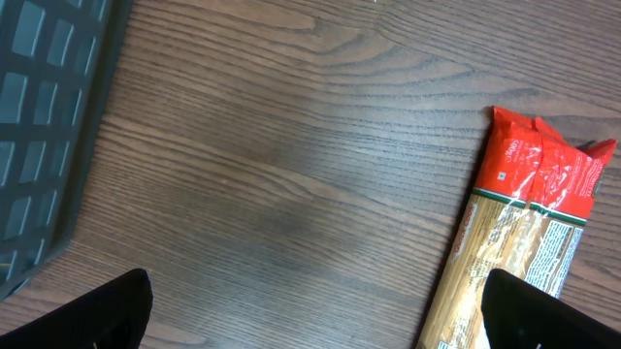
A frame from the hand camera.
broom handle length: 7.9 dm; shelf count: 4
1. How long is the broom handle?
The broom handle is 7.9 dm long.
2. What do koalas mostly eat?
Koalas mostly eat eucalyptus leaves.
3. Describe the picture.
A dark gripper is over a brown wood-grain surface, with a red-ended packet with a clear label area on the right and part of a grey-blue slatted basket on the left.
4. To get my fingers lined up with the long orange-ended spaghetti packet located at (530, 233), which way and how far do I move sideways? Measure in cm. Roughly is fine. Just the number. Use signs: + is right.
16
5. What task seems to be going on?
The gripper seems to be about to pick up a packet, perhaps to put it in the basket.
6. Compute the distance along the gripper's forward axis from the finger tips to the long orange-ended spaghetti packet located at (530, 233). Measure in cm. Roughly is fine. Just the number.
11
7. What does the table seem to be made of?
It seems to be made of wood, or a surface with a wood-grain look.
